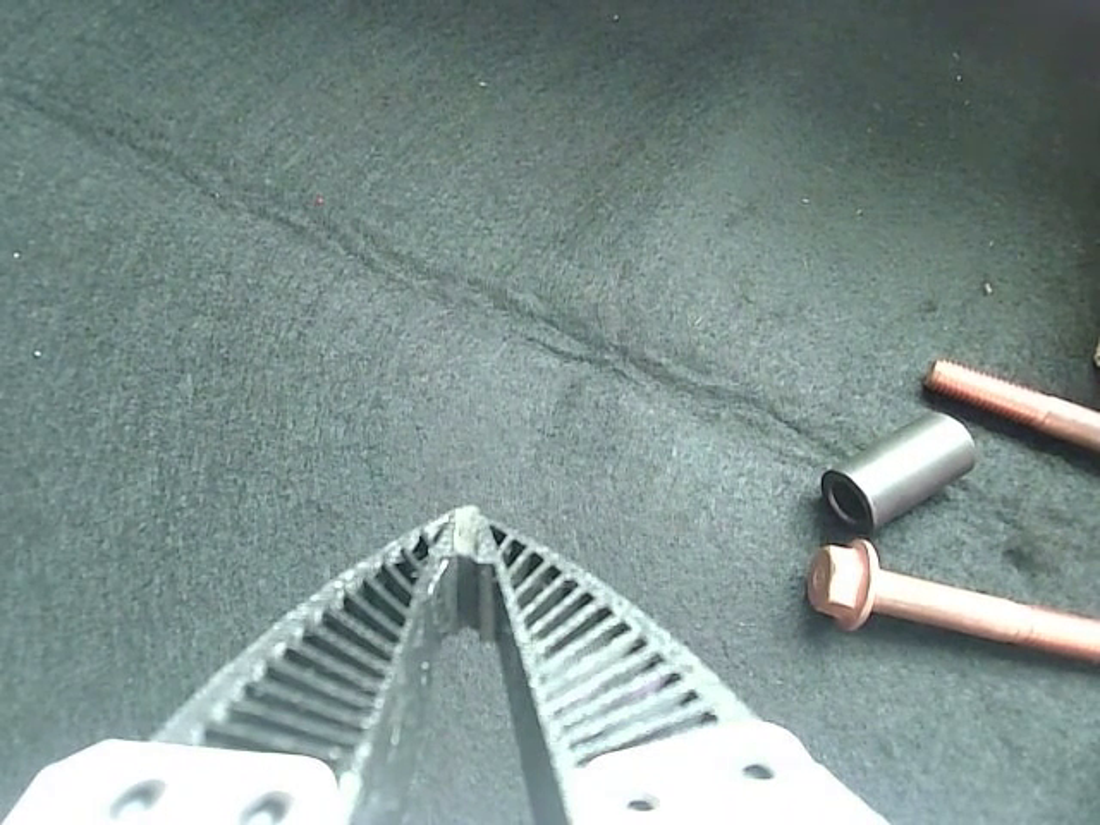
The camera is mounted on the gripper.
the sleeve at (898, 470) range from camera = 18.2 centimetres
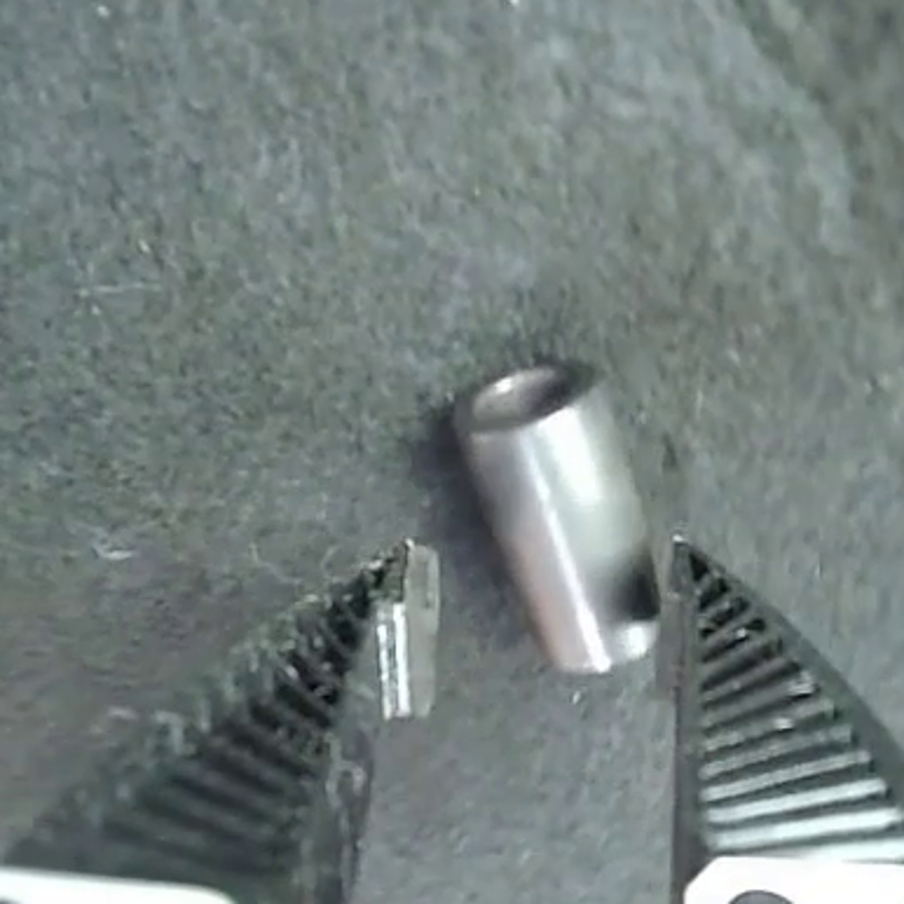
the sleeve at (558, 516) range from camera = 11.9 centimetres
